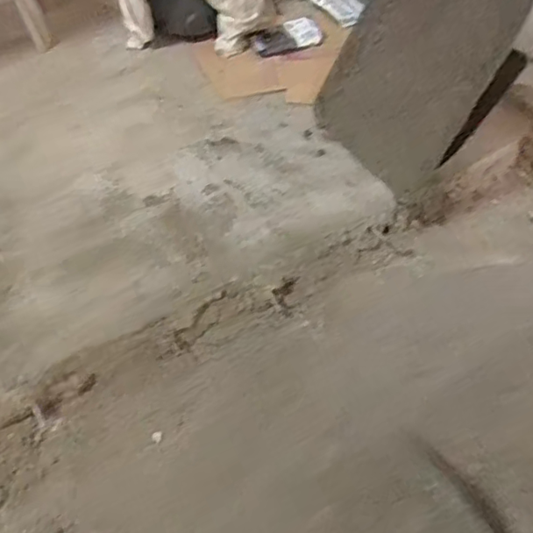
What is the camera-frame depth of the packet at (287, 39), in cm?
114.3
